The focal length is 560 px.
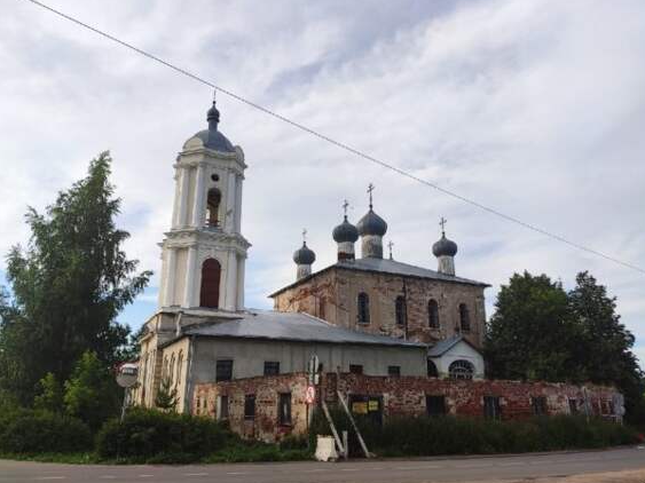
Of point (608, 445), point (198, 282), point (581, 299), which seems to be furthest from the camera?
point (581, 299)

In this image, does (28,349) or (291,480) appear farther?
(28,349)

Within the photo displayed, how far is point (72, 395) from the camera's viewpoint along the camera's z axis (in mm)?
19069

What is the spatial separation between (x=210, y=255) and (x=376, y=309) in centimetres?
1076

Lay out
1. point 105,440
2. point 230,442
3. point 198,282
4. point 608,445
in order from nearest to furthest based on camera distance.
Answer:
point 105,440
point 230,442
point 608,445
point 198,282

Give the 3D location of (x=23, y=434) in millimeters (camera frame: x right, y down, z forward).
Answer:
(-8919, 5759, 16471)

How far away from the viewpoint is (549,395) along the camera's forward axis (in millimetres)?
23447

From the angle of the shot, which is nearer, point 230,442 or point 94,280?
point 230,442

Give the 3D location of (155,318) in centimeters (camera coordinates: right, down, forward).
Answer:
(-899, 416, 2977)

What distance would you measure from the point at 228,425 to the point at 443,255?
2483 cm

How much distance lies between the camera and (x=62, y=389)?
21784mm

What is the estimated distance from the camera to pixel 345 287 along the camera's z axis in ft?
109

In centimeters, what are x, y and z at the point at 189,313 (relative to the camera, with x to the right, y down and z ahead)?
(-686, 370, 2859)

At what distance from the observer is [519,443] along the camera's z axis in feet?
63.1

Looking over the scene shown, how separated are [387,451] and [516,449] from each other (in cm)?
530

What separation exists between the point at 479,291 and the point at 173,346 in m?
21.6

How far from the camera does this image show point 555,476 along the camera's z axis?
11794 millimetres

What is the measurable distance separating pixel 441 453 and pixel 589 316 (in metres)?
23.1

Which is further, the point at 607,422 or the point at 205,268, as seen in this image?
the point at 205,268

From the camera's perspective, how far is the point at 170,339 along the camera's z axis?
1119 inches

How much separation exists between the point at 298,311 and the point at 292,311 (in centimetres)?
38

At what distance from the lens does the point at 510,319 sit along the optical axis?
34.5 metres

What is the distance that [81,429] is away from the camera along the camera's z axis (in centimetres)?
1725
